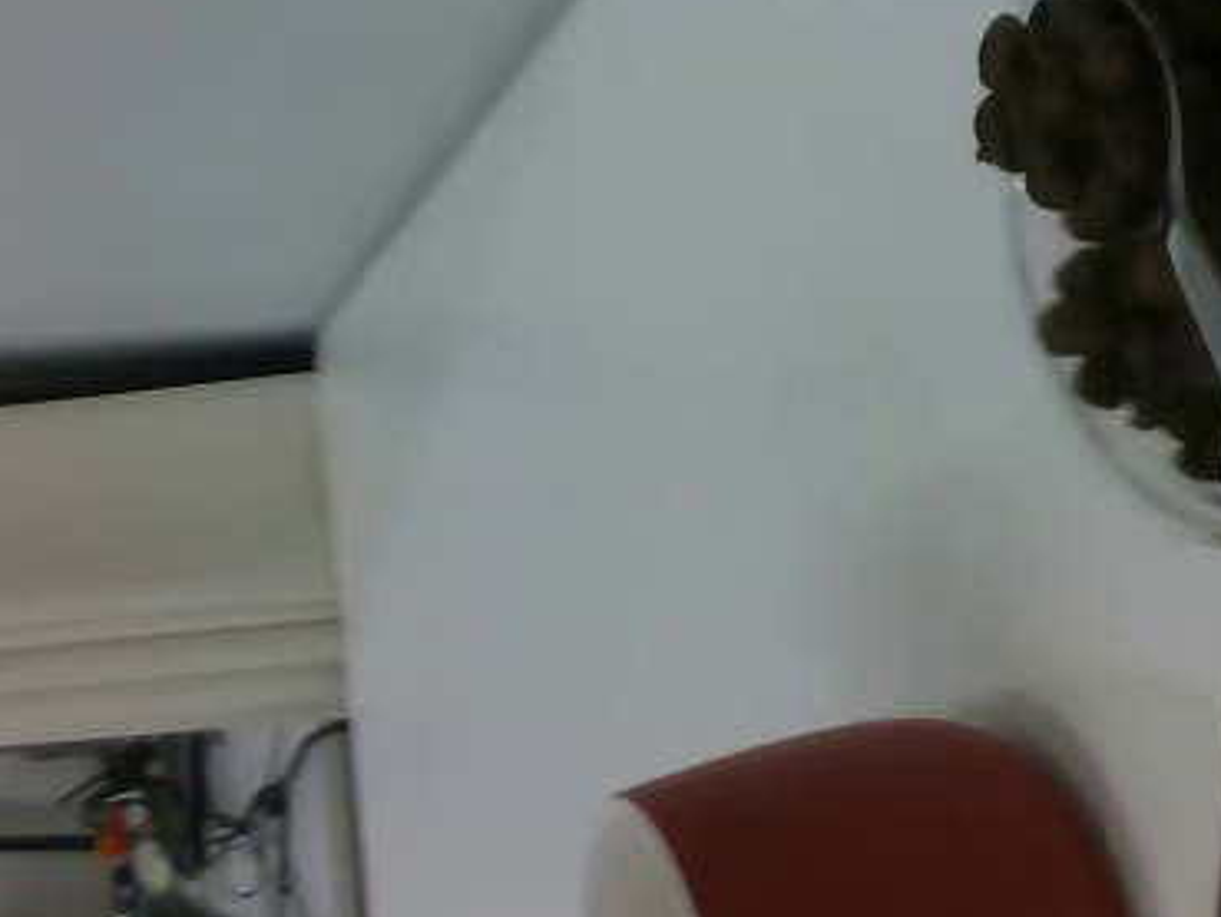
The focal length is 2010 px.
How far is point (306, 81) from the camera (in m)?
0.700
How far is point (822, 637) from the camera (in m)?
0.496
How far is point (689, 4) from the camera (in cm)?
55.3
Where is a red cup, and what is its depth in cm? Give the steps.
Location: (891, 875)
Endpoints: (590, 880), (1113, 880)
Apparent size = 1113 - 590 = 523 px
Actual size: about 10.1 cm
Depth = focal length * actual size / apparent size = 2010 * 10.1 / 523 = 38.8 cm
